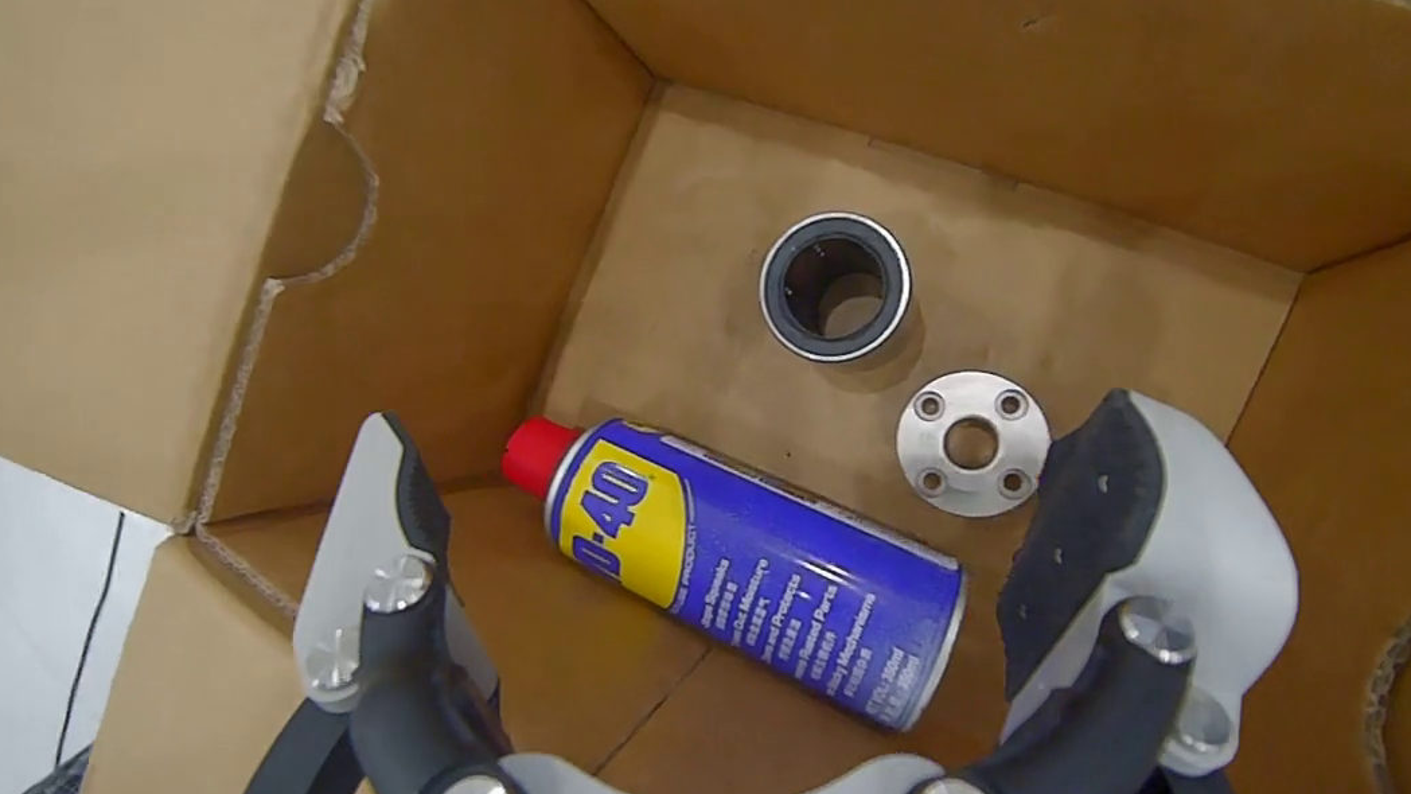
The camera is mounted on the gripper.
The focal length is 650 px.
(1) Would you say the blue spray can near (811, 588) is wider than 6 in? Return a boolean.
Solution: False
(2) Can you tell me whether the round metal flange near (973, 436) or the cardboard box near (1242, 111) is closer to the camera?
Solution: The cardboard box.
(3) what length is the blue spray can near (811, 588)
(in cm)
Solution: 19.3 cm.
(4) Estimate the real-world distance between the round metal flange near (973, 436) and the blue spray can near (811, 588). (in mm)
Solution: 88 mm.
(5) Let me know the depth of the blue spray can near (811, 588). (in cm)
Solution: 22.2 cm.
